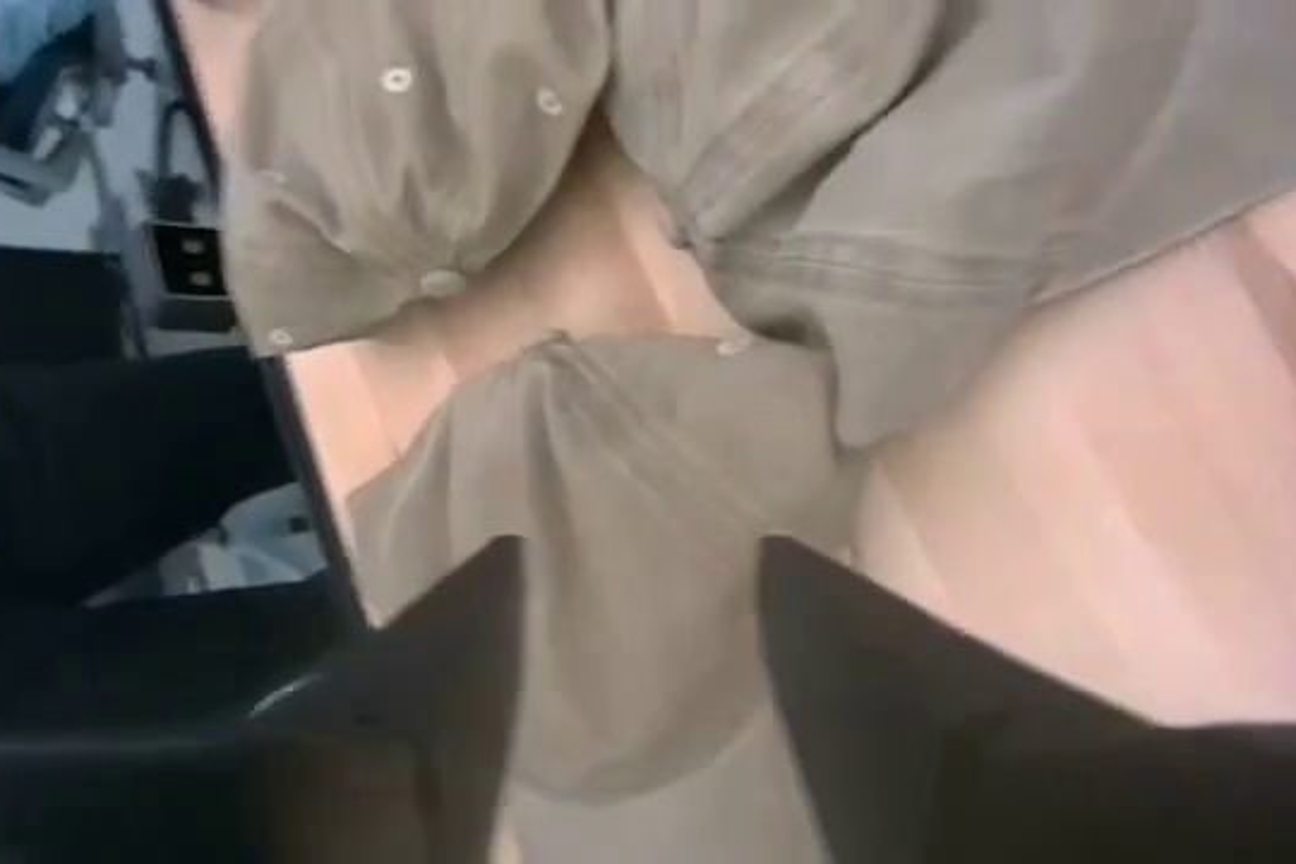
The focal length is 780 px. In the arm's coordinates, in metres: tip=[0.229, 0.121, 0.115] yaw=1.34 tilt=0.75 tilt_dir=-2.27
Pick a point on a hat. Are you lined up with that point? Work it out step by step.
Hat: at (418, 99)
Spot straight below the gripper: (926, 487)
Gap right in the picture ≈ -0.138 m
Gap up in the picture ≈ 0.119 m
Picture right, in the arm's axes = (cos(yaw), sin(yaw)) = (cos(1.34), sin(1.34)) = (0.229, 0.973)
Picture up, in the arm's axes = (-sin(yaw), cos(yaw)) = (-0.973, 0.229)
Move = gap right × picture right + gap up × picture up = -0.138 × (0.229, 0.973) + 0.119 × (-0.973, 0.229) = (-0.147, -0.107) m
Target = tip + move = (0.229, 0.121) + (-0.147, -0.107) = (0.082, 0.014) m
Length of the move = √((-0.147)² + (-0.107)²) = 0.182 m
Lined up (within 0.02 m)? 0.182 ≥ 0.02, so no
